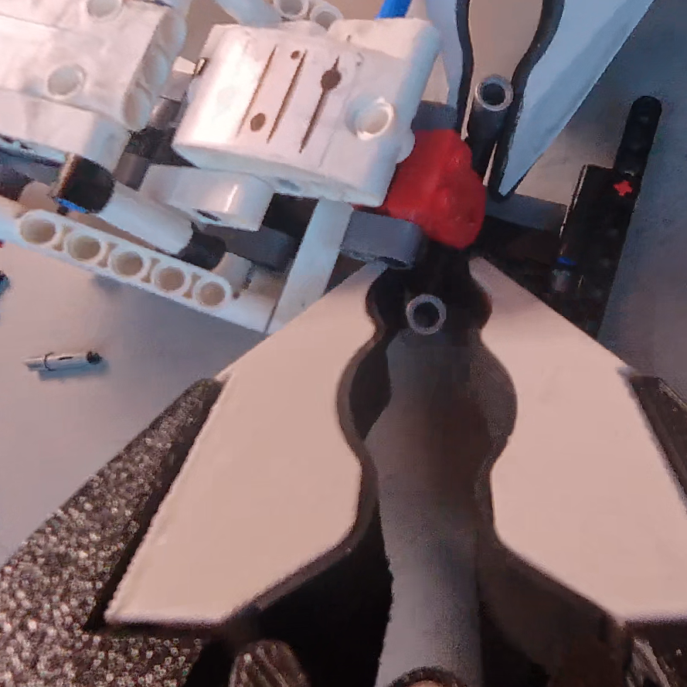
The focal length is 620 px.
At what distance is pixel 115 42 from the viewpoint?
0.369 feet

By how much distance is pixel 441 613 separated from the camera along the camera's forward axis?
146mm

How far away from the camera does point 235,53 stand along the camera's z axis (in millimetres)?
111

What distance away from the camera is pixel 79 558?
0.08 meters

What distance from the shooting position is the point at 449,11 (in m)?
0.12

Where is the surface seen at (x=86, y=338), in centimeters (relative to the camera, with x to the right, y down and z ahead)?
(-7.7, -0.2, 21.1)

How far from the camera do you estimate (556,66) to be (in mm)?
118

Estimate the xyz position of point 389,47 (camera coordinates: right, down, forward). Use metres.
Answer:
(0.009, -0.051, 0.105)

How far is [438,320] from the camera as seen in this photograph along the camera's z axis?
12.7 cm

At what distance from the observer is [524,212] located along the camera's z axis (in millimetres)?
154

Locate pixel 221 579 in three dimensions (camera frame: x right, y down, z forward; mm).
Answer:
(-12, 25, 71)

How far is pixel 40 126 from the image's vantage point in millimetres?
111
